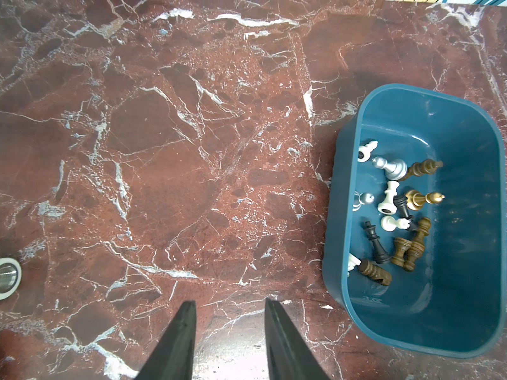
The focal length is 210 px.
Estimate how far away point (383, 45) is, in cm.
31.3
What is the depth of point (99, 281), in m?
0.242
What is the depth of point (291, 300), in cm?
25.4
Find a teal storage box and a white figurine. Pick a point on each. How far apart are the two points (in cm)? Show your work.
Teal storage box: pixel (438, 312), depth ≈ 24.5 cm
White figurine: pixel (389, 223), depth ≈ 26.6 cm
Gap across the image ≈ 10.1 cm
Depth gap = 26.6 - 24.5 = 2.1 cm
Total distance = sqrt(gap across the image^2 + depth gap^2) = sqrt(10.1^2 + 2.1^2) = 10.3 cm
